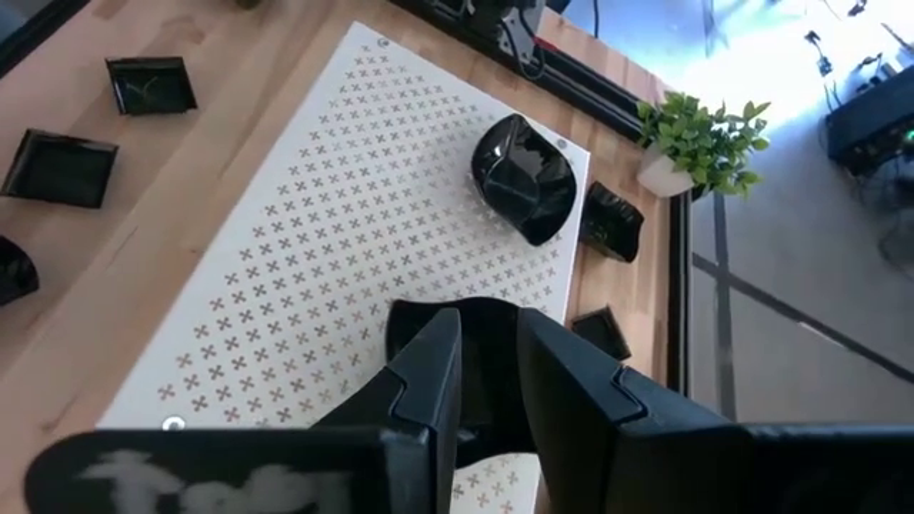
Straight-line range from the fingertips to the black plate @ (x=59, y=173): 43 centimetres.
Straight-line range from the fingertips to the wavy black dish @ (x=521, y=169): 25 centimetres.
